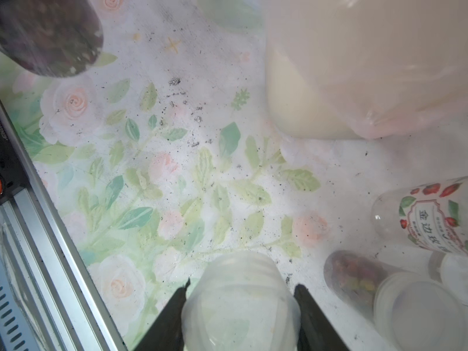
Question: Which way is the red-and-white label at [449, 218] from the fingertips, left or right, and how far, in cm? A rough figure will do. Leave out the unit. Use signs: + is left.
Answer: -17

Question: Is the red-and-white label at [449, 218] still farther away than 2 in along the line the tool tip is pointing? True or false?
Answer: True

